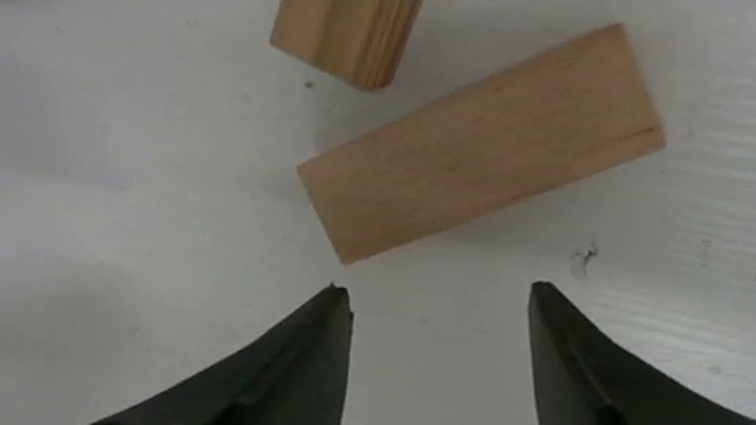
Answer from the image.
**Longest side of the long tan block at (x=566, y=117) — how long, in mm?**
Approximately 88 mm.

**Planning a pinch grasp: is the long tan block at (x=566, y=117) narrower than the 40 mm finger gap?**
Yes

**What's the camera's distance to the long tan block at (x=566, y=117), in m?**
About 0.157 m.

